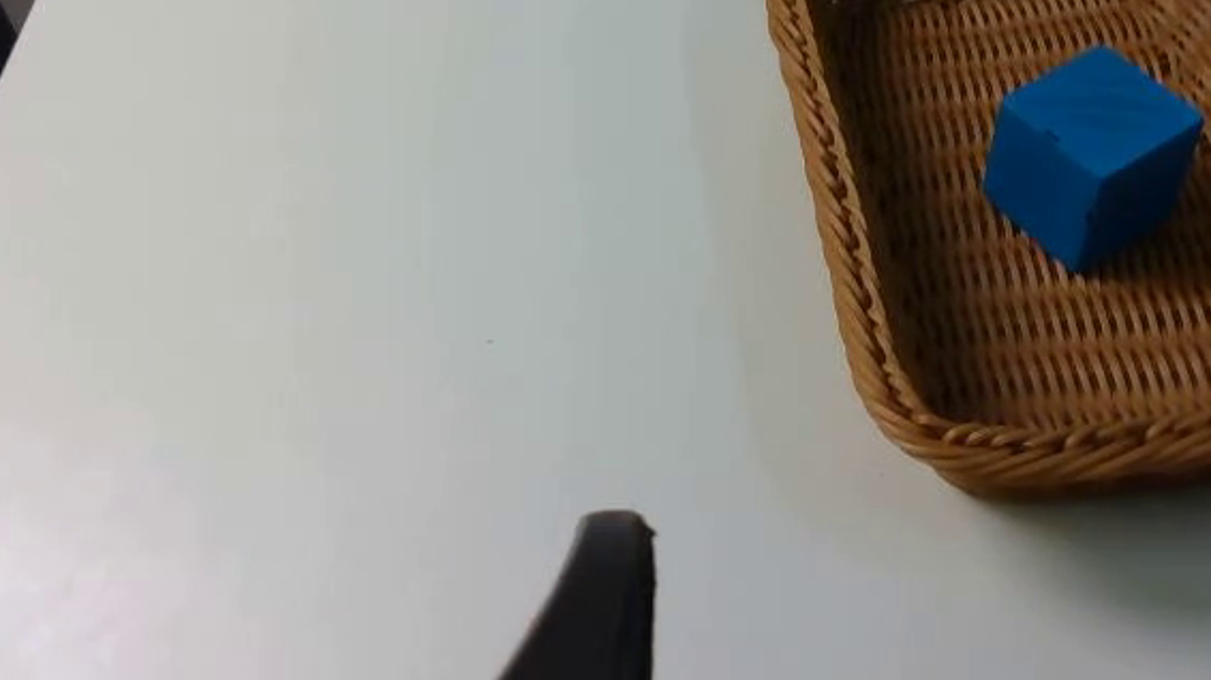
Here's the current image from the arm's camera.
Would a 3.8 centimetres slot accommodate the blue foam cube located at (1090,155) widthwise? (Y/N)
N
